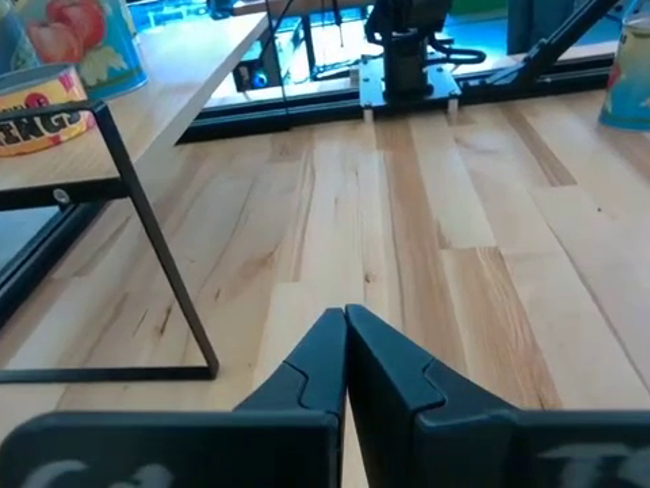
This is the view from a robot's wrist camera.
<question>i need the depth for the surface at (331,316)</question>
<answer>The surface at (331,316) sits about 9.9 cm away.</answer>
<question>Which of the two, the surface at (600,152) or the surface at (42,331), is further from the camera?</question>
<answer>Farther: the surface at (600,152)</answer>
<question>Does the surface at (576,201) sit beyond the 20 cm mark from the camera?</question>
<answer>yes</answer>
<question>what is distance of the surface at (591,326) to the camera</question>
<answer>Somewhere near 27.6 cm.</answer>
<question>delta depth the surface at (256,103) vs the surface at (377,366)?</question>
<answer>Roughly 55.9 cm farther from the camera.</answer>
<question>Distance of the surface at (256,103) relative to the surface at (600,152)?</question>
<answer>Just about 43.1 cm.</answer>
